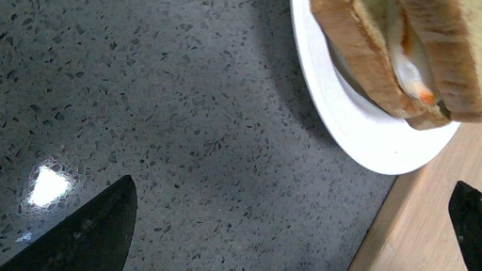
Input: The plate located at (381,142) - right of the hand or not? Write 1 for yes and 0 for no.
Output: 1
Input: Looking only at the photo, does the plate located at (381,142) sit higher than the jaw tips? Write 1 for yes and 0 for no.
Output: 1
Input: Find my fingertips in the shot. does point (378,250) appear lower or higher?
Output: lower
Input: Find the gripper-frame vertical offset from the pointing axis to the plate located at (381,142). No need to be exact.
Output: down: 4 cm
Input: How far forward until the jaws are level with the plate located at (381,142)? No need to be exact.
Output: 9 cm
